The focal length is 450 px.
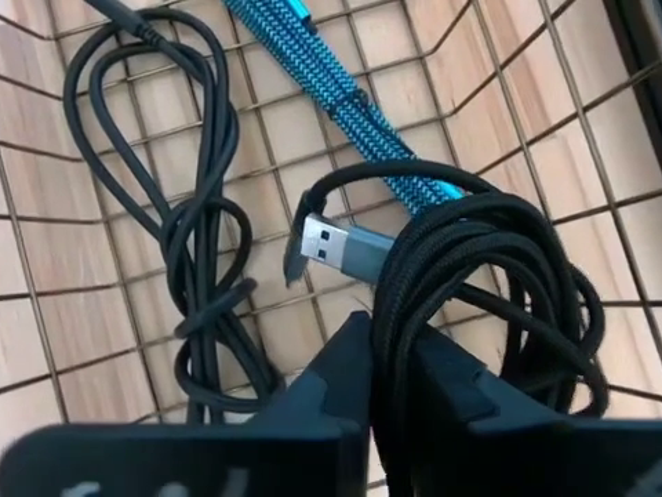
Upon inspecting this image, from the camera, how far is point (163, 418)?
188 mm

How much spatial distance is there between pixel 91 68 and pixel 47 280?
96mm

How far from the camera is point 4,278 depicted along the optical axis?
196 mm

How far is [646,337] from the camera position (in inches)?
7.12

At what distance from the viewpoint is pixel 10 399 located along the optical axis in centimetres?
19.2

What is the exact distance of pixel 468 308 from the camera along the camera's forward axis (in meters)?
0.186

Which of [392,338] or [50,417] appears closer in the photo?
[392,338]

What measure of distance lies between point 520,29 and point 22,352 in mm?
256

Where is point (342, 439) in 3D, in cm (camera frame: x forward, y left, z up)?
(3.6, -0.1, -1.5)

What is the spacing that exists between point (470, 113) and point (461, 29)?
0.038 metres

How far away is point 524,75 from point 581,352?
131mm

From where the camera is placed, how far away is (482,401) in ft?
0.207

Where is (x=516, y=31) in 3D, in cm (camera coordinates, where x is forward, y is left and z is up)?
(19.3, -8.1, 9.5)

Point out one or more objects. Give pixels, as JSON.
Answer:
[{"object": "black braided cable", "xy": [484, 289]}]

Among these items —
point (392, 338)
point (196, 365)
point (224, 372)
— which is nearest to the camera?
point (392, 338)

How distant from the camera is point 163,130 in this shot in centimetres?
19.9

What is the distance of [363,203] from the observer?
0.628 feet
